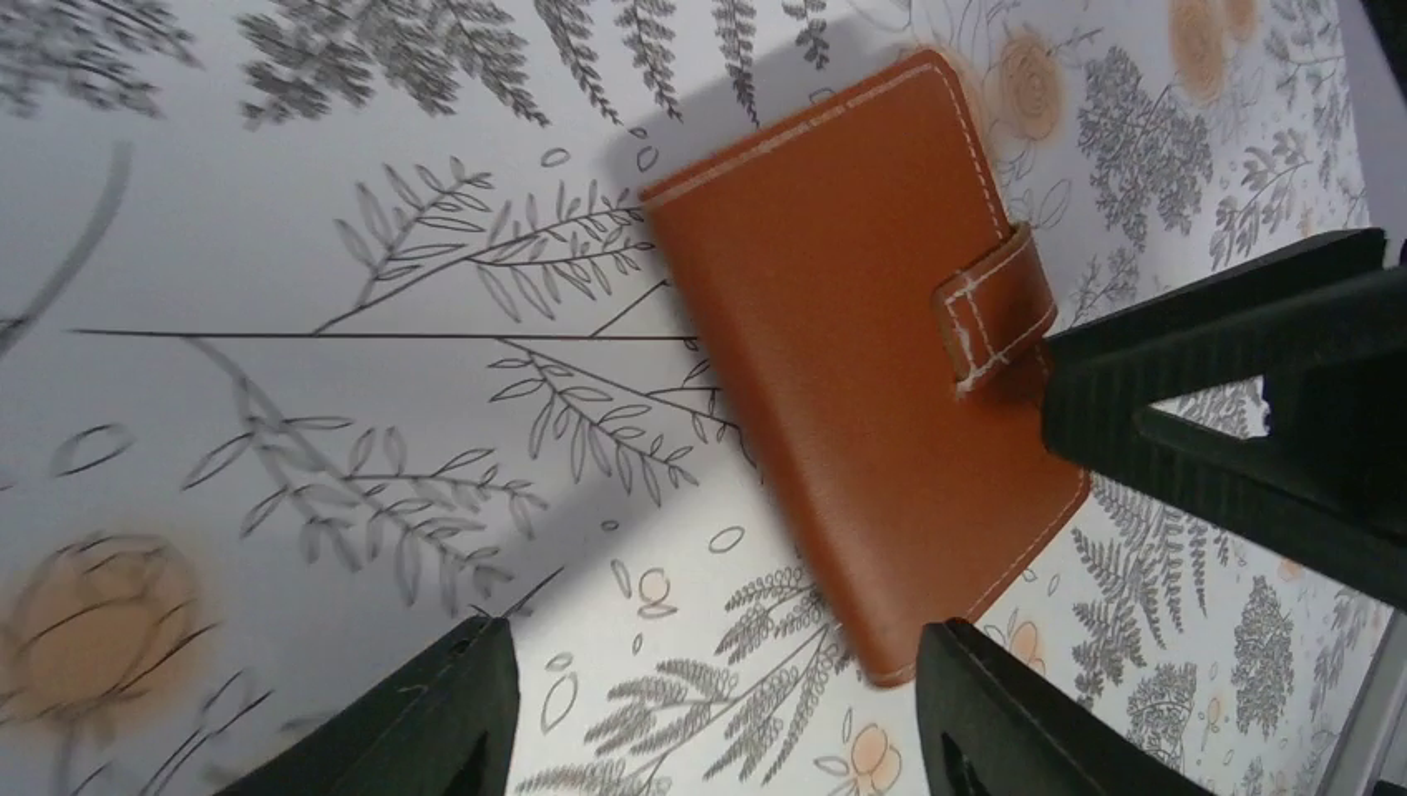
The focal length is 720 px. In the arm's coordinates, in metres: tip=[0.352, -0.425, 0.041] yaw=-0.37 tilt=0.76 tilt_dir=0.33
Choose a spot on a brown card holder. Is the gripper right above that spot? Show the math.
Brown card holder: pixel (856, 269)
Spot straight below the gripper: (618, 608)
Gap right in the picture ≈ 0.040 m
Gap up in the picture ≈ 0.058 m
Picture right, in the arm's axes = (cos(yaw), sin(yaw)) = (cos(-0.37), sin(-0.37)) = (0.932, -0.362)
Picture up, in the arm's axes = (-sin(yaw), cos(yaw)) = (0.362, 0.932)
Move = gap right × picture right + gap up × picture up = 0.040 × (0.932, -0.362) + 0.058 × (0.362, 0.932) = (0.058, 0.040) m
Target = tip + move = (0.352, -0.425) + (0.058, 0.040) = (0.410, -0.385) m
Distance to move = √(0.058² + 0.040²) = 0.070 m
Lined up (within 0.02 m)? 0.070 ≥ 0.02, so no
